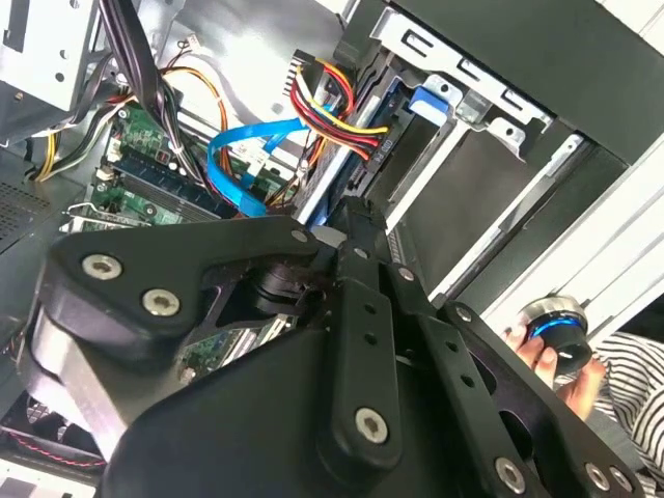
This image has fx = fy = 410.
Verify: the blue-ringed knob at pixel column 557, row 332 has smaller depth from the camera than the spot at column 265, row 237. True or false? False.
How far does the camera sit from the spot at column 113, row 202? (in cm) 35.9 cm.
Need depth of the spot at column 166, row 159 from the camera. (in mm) 332 mm.
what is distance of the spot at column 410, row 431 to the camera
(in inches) 2.9 in.
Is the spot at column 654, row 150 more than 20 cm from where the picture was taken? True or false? True.
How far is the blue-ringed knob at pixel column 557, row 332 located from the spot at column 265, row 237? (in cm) 39.5 cm.
